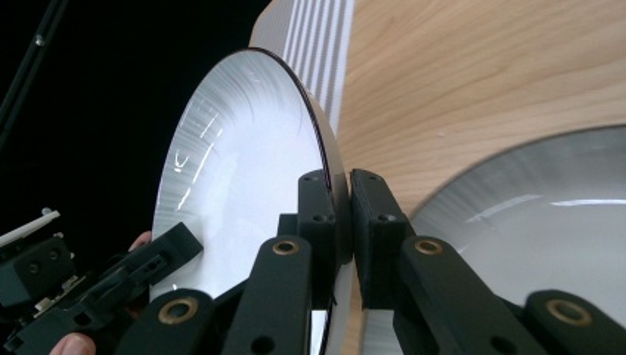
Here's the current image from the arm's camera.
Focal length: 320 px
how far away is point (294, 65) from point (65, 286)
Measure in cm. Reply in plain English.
approx 33.6 cm

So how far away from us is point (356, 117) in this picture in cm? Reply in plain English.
Around 28.5 cm.

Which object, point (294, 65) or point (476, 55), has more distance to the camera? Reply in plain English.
It would be point (294, 65).

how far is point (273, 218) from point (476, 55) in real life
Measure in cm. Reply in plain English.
Close to 16.3 cm.

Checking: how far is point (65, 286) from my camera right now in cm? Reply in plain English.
The camera is 23.3 cm from point (65, 286).

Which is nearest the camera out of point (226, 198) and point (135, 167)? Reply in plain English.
point (226, 198)

